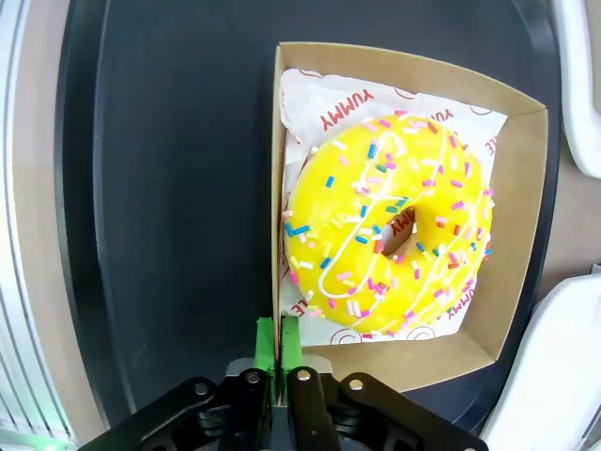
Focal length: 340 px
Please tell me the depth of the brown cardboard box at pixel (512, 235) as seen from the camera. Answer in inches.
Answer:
6.0 inches, roughly.
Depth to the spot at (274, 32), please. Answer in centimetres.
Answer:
It's about 13.2 centimetres away.
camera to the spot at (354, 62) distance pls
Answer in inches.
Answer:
Maybe 4.7 inches.
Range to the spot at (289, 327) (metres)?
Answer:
Roughly 0.133 metres.
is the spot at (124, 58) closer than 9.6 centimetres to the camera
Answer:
nope
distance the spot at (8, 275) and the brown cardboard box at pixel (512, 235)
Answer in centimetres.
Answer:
Somewhere around 26.1 centimetres.
